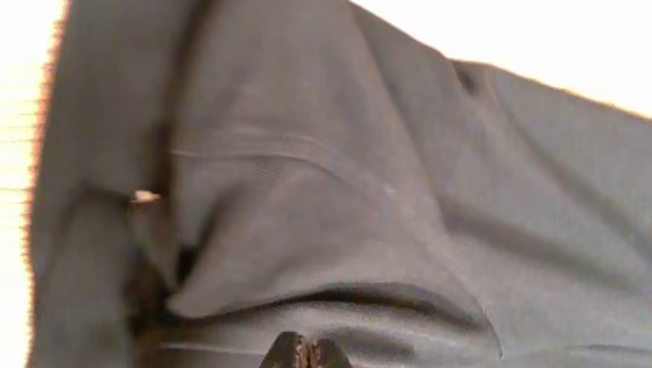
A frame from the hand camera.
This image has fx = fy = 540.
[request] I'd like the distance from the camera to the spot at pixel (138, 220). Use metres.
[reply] It's 0.200 m away.
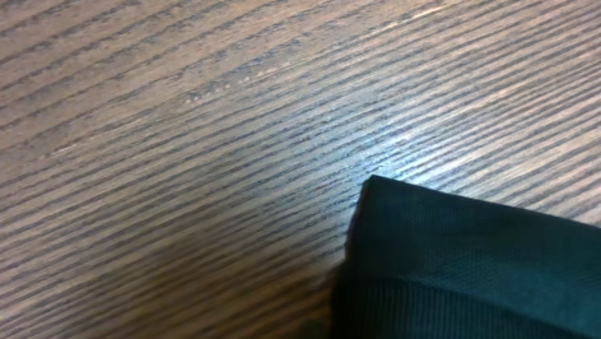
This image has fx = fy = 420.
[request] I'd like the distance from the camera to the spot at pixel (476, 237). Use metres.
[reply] It's 0.111 m away.
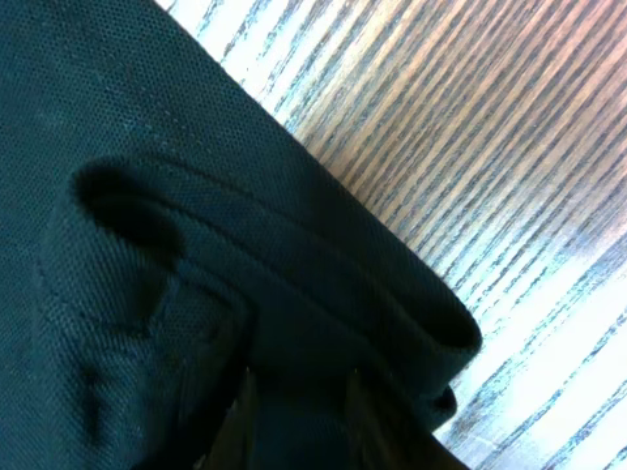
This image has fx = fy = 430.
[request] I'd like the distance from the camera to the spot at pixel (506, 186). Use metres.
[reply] It's 0.087 m away.
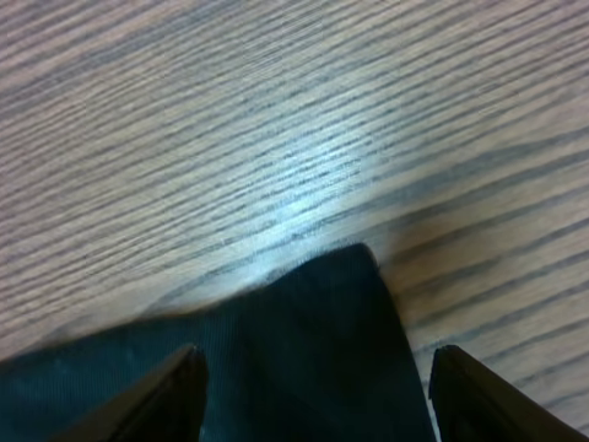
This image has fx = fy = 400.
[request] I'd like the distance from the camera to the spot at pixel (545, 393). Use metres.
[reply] It's 0.120 m away.
